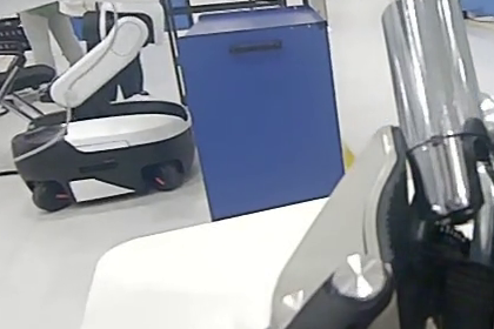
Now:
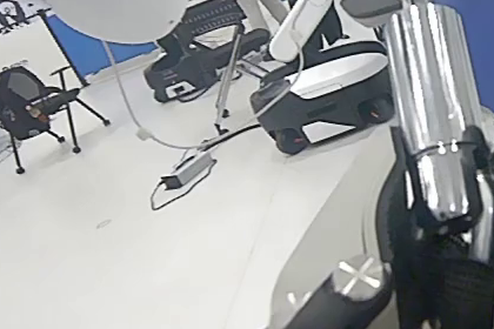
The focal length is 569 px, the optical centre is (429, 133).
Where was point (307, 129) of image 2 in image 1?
[75, 186]
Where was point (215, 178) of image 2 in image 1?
out of view
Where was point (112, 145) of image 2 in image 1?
out of view
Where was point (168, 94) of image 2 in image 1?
out of view
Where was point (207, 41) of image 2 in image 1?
out of view
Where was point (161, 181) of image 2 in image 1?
out of view
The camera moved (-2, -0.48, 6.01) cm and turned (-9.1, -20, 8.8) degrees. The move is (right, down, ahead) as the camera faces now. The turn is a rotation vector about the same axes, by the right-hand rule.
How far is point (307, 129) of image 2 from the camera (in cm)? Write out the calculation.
Same point in image 1: (75, 186)
Lens distortion: too large to triangulate
Depth by eye ≈ 301.4 cm
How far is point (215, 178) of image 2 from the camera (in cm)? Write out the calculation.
Same point in image 1: out of view, so can't triangulate
Depth by eye ≈ 310.8 cm
